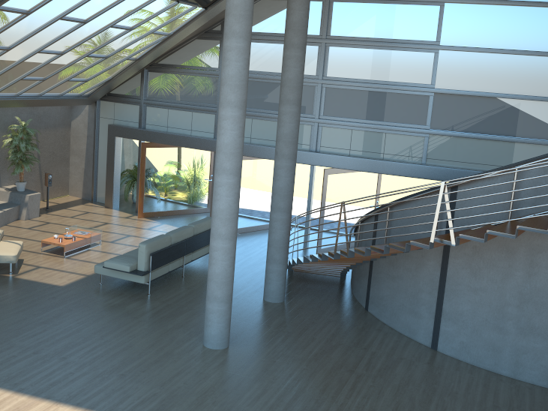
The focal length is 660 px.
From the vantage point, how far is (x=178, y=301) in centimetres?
1137

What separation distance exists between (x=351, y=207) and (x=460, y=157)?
9.14 ft

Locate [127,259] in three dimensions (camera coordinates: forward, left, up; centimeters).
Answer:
(1158, 257, -94)

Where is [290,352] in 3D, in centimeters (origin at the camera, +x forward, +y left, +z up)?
(975, -24, -213)

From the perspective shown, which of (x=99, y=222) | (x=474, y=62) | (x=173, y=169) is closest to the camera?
(x=474, y=62)

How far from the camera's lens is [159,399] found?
8064 millimetres

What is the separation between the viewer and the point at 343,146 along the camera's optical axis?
49.1 feet

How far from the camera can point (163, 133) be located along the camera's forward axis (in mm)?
16639

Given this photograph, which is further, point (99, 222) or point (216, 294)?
point (99, 222)

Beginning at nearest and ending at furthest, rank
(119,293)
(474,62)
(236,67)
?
1. (236,67)
2. (119,293)
3. (474,62)

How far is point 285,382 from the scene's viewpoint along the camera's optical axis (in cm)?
881

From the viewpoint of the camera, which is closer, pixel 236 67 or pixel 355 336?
pixel 236 67

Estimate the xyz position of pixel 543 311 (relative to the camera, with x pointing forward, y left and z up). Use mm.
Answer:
(9207, -3650, -1436)

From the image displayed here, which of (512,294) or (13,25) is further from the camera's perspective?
(13,25)

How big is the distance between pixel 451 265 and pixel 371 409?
2.72 metres

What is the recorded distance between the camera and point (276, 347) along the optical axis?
9868 millimetres

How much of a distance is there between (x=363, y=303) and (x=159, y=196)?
7.40 metres

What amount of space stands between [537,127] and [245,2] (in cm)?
782

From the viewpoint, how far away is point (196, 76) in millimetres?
16269

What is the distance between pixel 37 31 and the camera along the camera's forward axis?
38.2 feet

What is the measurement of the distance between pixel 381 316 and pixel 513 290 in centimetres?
253

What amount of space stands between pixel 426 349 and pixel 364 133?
5.89 m

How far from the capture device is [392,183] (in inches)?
1046
